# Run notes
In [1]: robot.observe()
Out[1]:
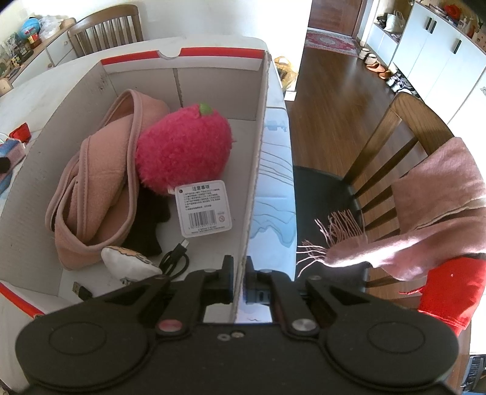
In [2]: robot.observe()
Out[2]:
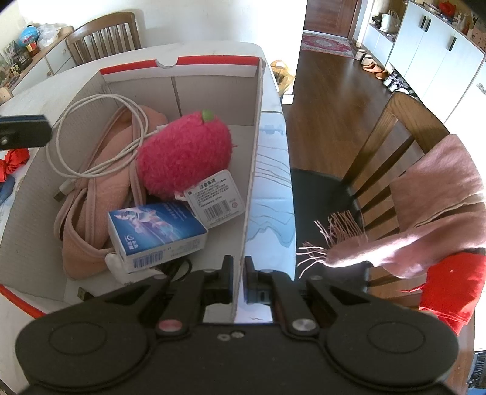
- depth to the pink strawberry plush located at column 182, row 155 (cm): 17
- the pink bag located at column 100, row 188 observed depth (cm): 18
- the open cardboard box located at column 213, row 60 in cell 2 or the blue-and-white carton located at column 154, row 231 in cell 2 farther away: open cardboard box
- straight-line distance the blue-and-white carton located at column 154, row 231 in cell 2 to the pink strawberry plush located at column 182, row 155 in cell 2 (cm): 6
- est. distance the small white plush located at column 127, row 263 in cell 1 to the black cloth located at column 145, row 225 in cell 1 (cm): 5
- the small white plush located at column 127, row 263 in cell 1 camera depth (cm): 15
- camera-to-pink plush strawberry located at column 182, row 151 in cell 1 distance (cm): 17
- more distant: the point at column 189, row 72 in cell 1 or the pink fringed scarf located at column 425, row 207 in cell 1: pink fringed scarf located at column 425, row 207 in cell 1
